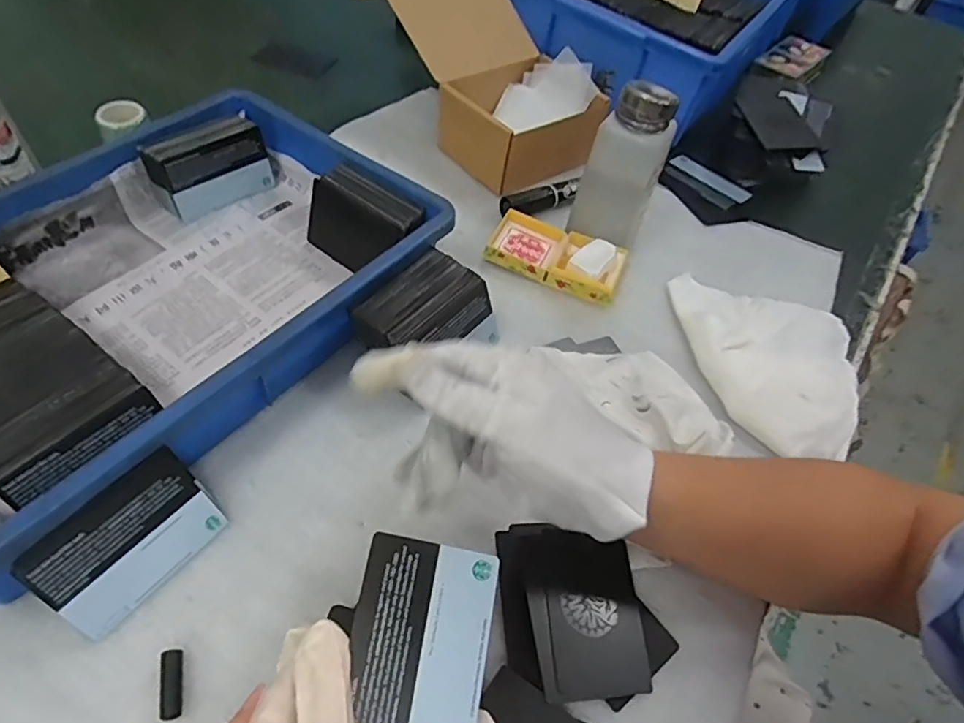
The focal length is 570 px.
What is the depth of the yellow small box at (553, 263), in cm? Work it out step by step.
Opposite edges: (492, 235), (620, 280)
Physical size: about 11.1 cm
Size in the image = sqrt((620 - 492)^2 + (280 - 235)^2) = 136 px
Depth = focal length * physical size / size in the image = 570 * 11.1 / 136 = 46.5 cm
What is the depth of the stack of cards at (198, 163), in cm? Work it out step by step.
Opposite edges: (153, 189), (266, 149)
Physical size: about 9.8 cm
Size in the image = sqrt((266 - 153)^2 + (189 - 149)^2) = 120 px
Depth = focal length * physical size / size in the image = 570 * 9.8 / 120 = 46.5 cm
